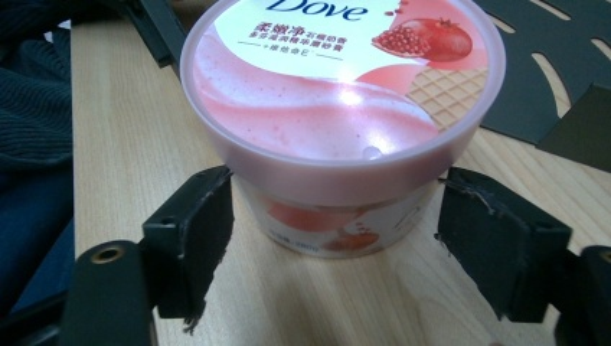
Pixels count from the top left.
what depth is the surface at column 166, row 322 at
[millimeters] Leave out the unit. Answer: 103
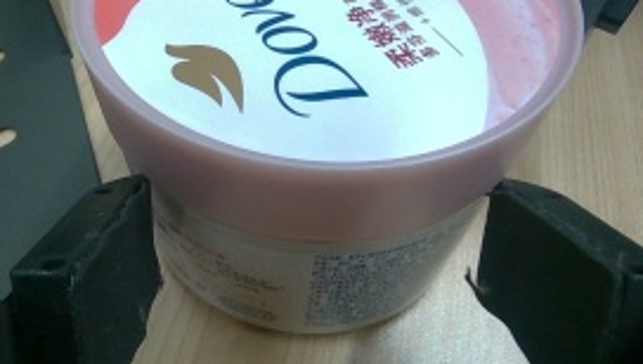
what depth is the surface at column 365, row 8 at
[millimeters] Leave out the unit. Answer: 87
